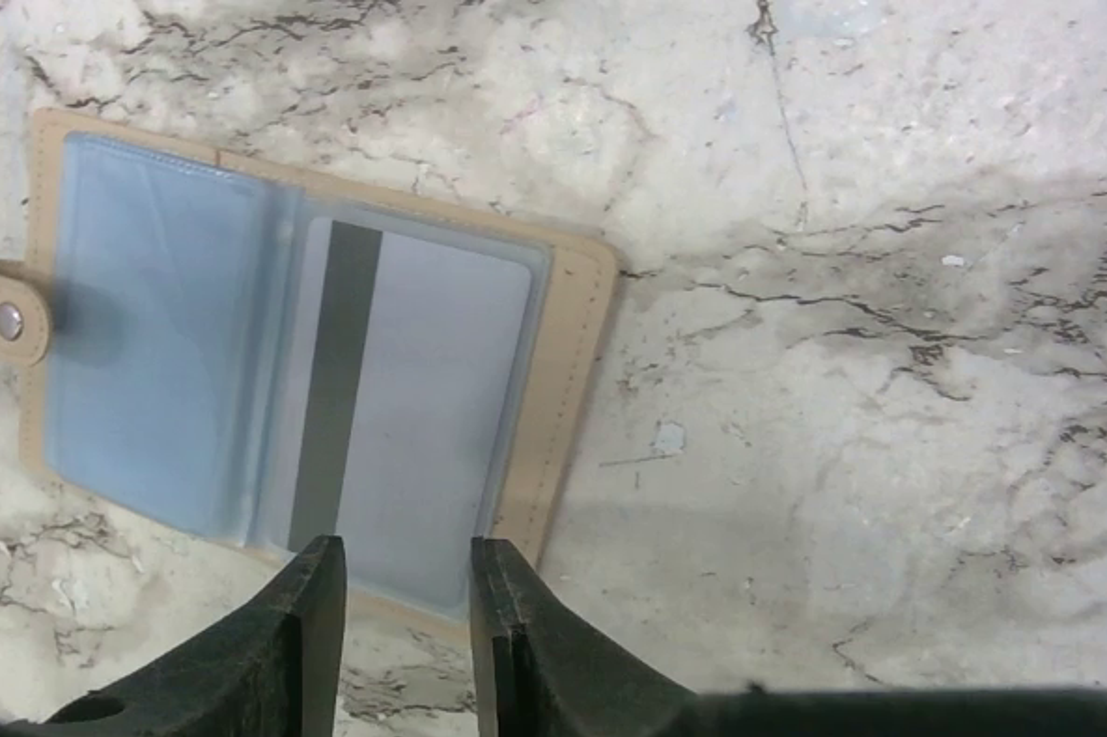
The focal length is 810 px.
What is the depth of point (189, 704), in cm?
7.3
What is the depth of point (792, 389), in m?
0.17
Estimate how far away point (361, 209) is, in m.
0.19
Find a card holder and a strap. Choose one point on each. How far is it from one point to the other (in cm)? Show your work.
Card holder: pixel (305, 340), depth ≈ 20.3 cm
Strap: pixel (2, 303), depth ≈ 20.6 cm
Difference in the image plane ≈ 7.9 cm
Depth difference = 20.6 − 20.3 = 0.3 cm
Straight-line distance = √(difference in the image plane² + depth difference²) = √(7.9² + 0.3²) = 7.9 cm
